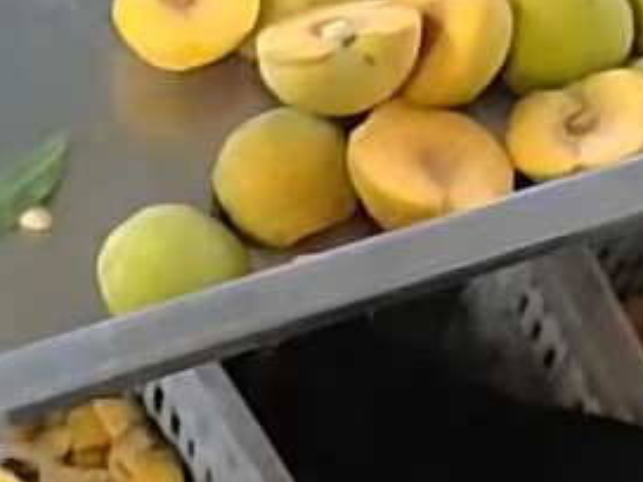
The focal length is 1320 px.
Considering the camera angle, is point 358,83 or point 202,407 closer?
point 358,83

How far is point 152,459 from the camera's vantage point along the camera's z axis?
0.697m

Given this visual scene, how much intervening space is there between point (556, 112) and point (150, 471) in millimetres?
290

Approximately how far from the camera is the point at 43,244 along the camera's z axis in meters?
0.523

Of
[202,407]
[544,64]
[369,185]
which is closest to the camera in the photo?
[369,185]

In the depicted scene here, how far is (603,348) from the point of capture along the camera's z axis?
0.675m

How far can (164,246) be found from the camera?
514mm

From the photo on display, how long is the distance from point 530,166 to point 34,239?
0.647 feet

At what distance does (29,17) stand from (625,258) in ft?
1.637

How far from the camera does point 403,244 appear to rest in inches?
18.90

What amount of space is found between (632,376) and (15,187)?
1.012 ft

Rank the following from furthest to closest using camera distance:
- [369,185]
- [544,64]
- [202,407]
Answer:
[202,407]
[544,64]
[369,185]

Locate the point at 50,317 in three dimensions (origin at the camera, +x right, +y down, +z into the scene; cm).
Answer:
(-10.6, 3.0, 51.4)

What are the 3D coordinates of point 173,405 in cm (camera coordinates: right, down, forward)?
(-7.7, 8.6, 69.0)

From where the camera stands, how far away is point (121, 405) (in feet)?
2.414

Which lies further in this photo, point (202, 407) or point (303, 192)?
point (202, 407)

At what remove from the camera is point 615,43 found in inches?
22.66

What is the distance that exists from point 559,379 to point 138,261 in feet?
1.084

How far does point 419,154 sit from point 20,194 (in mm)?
160

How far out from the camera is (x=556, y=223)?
500mm

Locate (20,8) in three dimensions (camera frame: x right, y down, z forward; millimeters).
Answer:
(-134, -104, 584)

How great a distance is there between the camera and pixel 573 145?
0.538 meters
